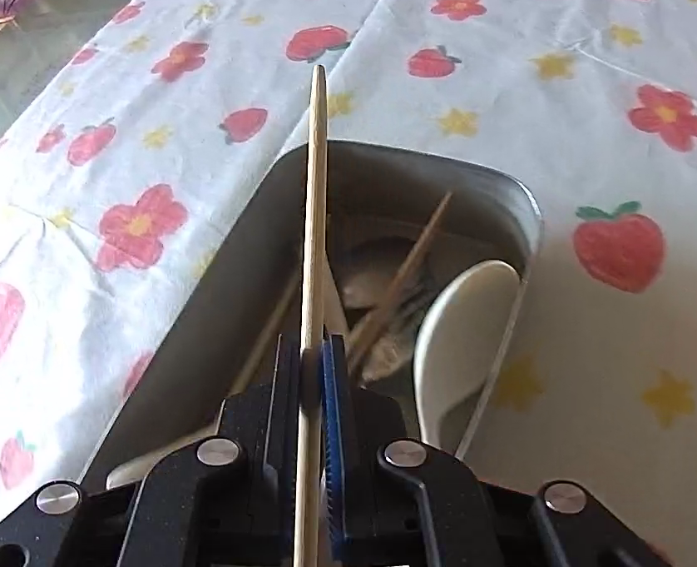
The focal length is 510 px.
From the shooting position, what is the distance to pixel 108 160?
351 millimetres

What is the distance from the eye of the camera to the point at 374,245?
0.835 ft

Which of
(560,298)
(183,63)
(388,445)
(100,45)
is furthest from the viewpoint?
(100,45)

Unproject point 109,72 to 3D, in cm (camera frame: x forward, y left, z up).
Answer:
(42.7, 23.1, 20.1)

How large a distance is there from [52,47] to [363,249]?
52.7 cm

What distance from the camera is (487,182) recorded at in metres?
0.204

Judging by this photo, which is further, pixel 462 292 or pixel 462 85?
pixel 462 85

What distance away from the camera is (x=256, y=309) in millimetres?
244

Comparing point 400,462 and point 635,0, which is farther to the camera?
point 635,0

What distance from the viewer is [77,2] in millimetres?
578

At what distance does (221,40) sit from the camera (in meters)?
0.402

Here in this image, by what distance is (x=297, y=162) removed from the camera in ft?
0.764

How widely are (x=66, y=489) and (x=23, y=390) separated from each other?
247 mm

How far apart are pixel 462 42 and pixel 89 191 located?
0.960ft

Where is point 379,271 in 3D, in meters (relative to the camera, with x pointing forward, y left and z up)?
(0.247, -0.015, 0.005)

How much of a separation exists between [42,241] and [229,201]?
0.497 ft

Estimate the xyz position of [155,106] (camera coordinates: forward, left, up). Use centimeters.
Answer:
(37.1, 15.3, 13.9)

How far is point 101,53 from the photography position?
1.486ft

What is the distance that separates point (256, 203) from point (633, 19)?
0.318m

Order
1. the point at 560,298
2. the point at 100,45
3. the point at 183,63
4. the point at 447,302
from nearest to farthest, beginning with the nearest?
1. the point at 447,302
2. the point at 560,298
3. the point at 183,63
4. the point at 100,45

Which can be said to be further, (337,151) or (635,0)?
(635,0)

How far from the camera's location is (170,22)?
448mm

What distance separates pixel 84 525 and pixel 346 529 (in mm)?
39
